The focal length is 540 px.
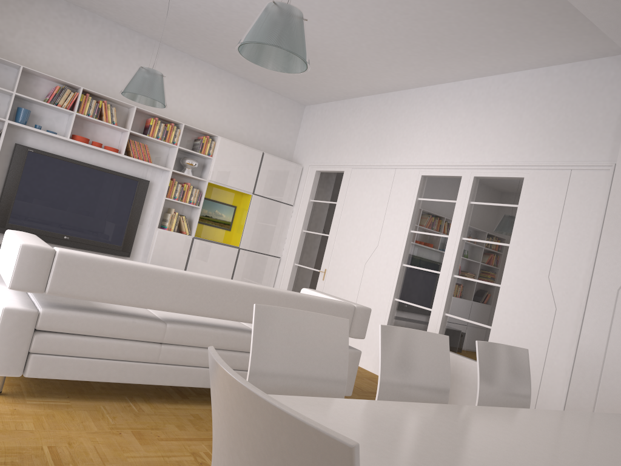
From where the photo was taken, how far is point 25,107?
21.2 feet

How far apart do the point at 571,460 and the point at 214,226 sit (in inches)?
265

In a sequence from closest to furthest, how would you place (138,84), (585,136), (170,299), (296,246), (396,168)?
(170,299) → (585,136) → (138,84) → (396,168) → (296,246)

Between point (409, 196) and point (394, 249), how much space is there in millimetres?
653

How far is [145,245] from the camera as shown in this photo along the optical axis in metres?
7.38

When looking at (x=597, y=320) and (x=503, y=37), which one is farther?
(x=503, y=37)

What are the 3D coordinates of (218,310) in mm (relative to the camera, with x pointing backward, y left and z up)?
(-3598, 615, -597)

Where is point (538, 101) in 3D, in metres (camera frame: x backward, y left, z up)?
(-5.29, -2.24, 1.19)

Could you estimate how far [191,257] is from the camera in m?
7.51

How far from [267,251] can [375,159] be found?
226 centimetres

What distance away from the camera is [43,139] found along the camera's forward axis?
6606 millimetres

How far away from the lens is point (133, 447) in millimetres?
2720

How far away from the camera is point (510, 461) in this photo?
1.52 meters

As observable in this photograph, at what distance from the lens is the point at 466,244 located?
5.63m

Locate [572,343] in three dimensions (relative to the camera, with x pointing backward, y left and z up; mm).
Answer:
(-4479, -2185, -1016)

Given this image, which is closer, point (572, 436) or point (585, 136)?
point (572, 436)

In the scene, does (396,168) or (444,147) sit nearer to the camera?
(444,147)

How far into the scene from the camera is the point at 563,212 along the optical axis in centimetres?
481

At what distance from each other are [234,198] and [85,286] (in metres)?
5.09

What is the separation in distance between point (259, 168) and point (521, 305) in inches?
173

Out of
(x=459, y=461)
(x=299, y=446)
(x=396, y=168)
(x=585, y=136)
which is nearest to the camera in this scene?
(x=299, y=446)

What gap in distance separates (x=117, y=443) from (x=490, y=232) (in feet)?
13.2

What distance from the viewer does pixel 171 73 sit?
24.7 feet
